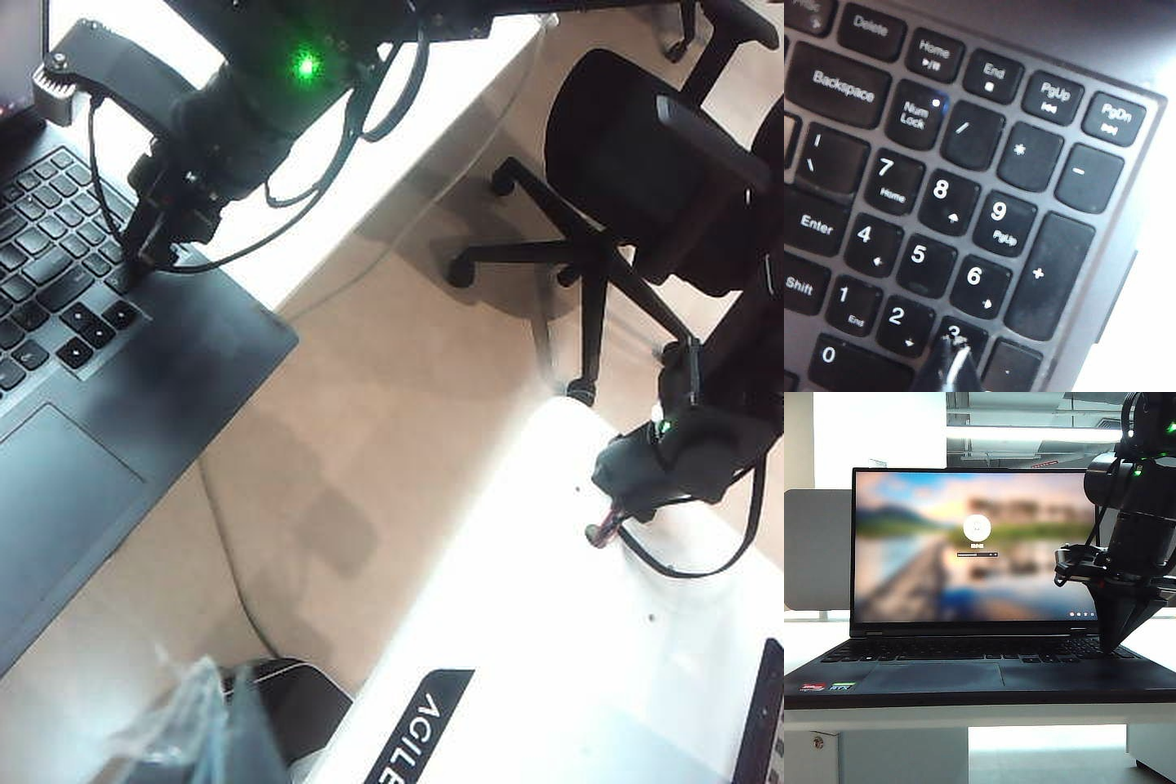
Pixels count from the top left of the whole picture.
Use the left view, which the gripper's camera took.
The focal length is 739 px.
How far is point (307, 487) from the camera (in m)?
1.355
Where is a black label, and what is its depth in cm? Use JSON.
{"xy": [416, 737], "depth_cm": 44.5}
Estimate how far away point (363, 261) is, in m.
1.665
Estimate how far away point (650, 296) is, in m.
1.758
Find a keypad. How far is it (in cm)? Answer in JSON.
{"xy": [92, 279], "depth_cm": 48.5}
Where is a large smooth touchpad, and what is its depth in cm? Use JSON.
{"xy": [11, 508], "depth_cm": 39.9}
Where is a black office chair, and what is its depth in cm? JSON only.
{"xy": [654, 181], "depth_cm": 145.1}
